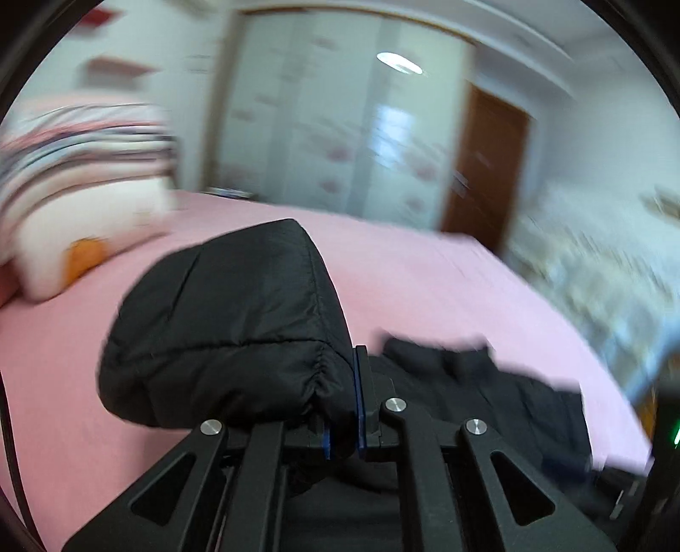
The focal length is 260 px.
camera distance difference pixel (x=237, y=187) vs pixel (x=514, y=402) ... 176 cm
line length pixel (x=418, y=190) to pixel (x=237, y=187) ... 154 cm
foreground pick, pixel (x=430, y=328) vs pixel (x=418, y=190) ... pixel (x=430, y=328)
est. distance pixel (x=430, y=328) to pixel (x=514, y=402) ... 25 cm
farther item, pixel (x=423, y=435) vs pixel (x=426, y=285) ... pixel (x=426, y=285)
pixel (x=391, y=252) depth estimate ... 94 cm
